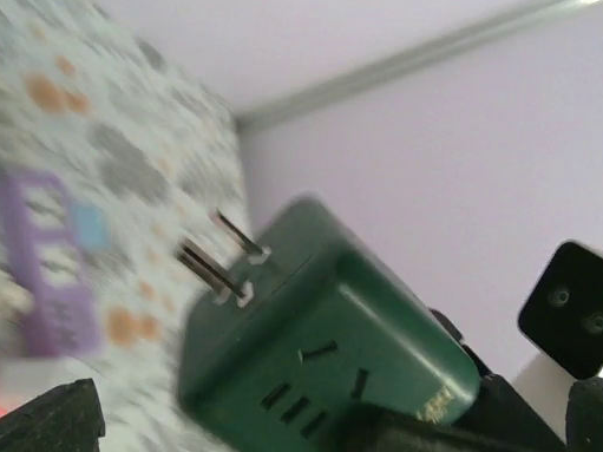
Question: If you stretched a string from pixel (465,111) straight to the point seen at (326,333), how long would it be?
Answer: 72.4 cm

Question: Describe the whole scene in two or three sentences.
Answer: A dark green, boxy plug with metal prongs is held by a black gripper in the foreground. Behind it is a blurry surface with a speckled pattern of grey and orange spots on white, with a purple object with pale sections at the left. A plain, pale lavender surface fills the upper right.

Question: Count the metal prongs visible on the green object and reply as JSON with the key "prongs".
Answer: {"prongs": 2}

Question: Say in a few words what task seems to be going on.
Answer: Plugging in a power plug

